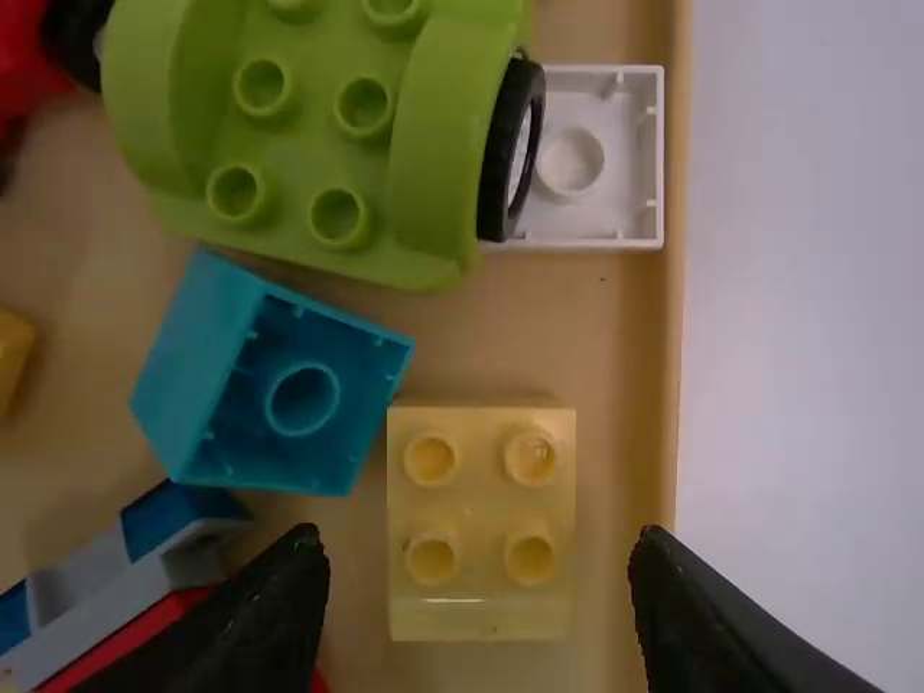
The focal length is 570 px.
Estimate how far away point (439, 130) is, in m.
0.072
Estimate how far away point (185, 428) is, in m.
0.085
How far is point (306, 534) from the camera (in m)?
0.086
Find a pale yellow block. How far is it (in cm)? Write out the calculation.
Pixel: (482, 498)
Opposite edges: (482, 406), (482, 641)
Apparent size = 641 - 406 = 235 px
Real size ≈ 4.2 cm
Distance from the camera = focal length * real size / apparent size = 570 * 4.2 / 235 = 10.2 cm
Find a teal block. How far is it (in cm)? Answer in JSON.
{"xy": [199, 377], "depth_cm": 8.6}
